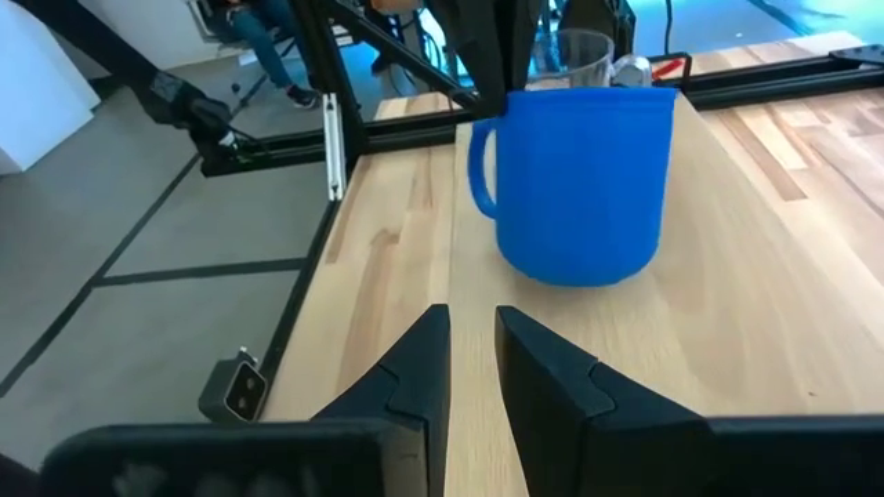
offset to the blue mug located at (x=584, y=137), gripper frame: Right: 51 mm, then up: 32 mm, then forward: 103 mm.
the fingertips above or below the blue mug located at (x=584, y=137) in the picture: Below.
